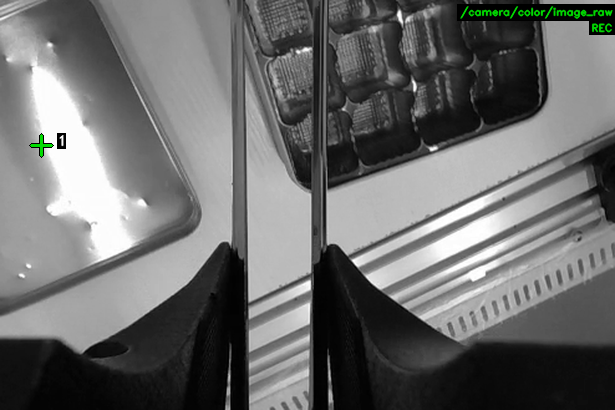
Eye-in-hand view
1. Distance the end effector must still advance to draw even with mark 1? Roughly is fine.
around 6 inches
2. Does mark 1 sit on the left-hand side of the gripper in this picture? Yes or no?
yes
